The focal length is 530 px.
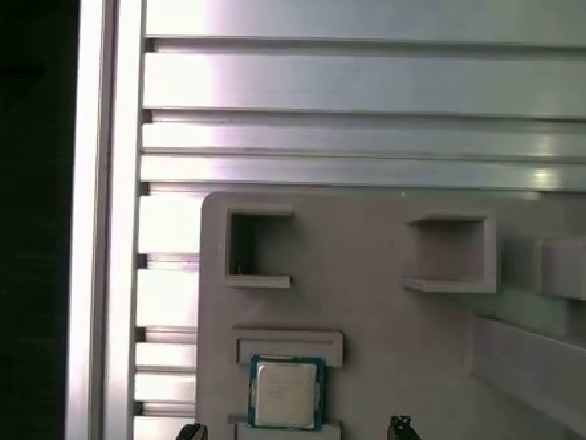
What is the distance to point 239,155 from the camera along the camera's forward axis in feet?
0.950

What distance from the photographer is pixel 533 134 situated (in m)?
0.294

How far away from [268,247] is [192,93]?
95 mm

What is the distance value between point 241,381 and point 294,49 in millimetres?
183

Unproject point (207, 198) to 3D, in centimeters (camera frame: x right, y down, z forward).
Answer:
(-4.6, -1.2, 28.2)

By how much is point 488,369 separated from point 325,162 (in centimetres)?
13.4

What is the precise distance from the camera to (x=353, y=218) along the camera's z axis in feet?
0.924

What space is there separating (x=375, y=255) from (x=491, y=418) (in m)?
0.105

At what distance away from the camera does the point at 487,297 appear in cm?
28.0

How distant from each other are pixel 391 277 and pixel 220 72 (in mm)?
145

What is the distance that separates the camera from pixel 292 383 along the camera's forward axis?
26.0 cm

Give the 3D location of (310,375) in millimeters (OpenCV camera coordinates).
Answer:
(9, 78, 261)

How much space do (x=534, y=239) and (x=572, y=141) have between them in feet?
0.194

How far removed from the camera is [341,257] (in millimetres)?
280

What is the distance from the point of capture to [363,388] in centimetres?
27.5

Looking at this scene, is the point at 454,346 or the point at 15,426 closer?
the point at 454,346

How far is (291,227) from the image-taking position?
28.0cm

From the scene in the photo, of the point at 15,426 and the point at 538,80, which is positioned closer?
the point at 538,80

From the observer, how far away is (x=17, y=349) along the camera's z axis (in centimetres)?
111.6

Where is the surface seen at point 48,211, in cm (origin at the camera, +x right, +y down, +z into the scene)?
(-54.5, -2.0, 114.3)

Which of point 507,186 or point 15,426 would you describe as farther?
point 15,426
